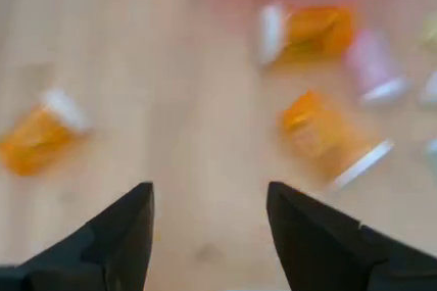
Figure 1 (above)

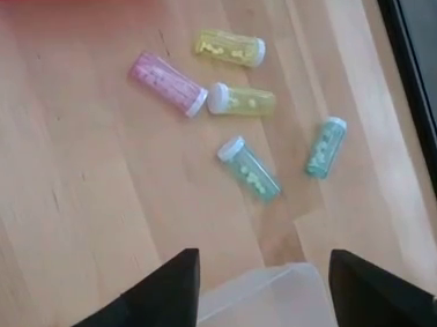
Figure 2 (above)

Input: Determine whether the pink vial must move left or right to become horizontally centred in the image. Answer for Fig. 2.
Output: Right.
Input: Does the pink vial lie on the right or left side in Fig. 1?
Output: Right.
